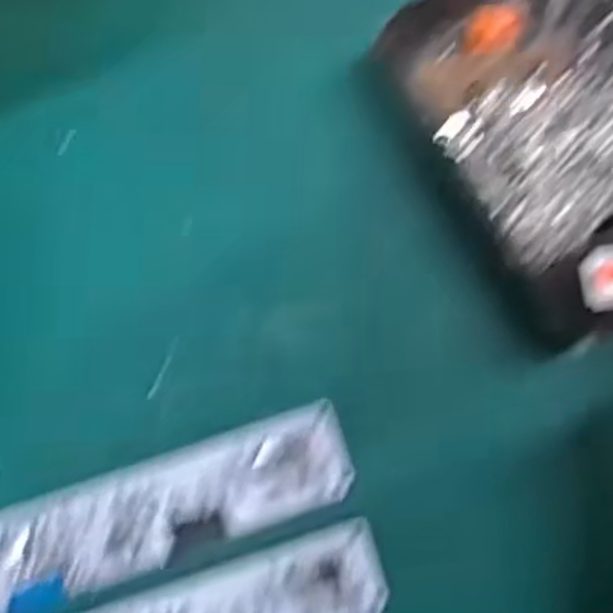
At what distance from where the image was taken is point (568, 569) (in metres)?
0.239

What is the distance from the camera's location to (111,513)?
227 millimetres

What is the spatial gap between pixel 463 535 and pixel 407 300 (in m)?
0.062

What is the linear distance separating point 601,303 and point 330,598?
0.311 feet

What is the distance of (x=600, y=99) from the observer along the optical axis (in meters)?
0.241

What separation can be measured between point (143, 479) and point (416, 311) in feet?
0.256

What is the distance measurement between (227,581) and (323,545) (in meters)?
0.024

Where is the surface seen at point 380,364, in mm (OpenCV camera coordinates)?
(19, 15, 239)

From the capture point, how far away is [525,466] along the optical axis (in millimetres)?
238

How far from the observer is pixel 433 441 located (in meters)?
0.239

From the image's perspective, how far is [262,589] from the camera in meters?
0.225

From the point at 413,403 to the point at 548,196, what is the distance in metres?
0.064

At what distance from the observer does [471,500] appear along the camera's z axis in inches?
9.43

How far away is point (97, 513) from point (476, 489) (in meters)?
0.093

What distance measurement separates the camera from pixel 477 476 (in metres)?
0.239

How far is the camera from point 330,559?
22.6 cm

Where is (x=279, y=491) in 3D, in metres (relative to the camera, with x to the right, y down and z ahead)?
(-0.006, 0.044, 0.227)

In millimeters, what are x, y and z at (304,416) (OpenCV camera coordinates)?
(0, 27, 227)
